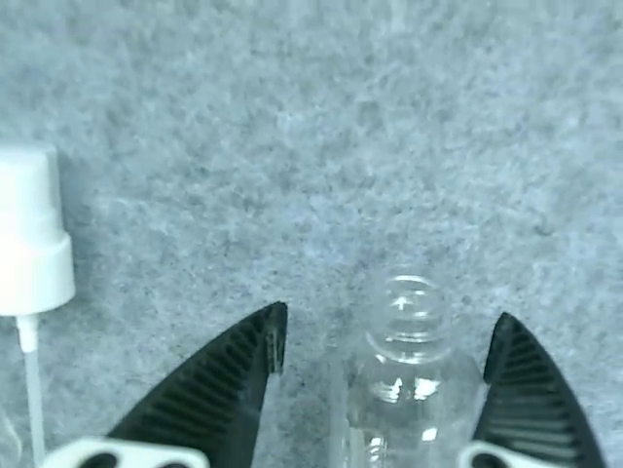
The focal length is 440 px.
Point (469,176) appears at a camera distance of 12.1cm.
Looking through the camera, point (130,249) is about 12.5cm away.
Point (568,295) lies at roughly 13.4cm from the camera.
The camera is separated from point (571,225) by 12.7cm.
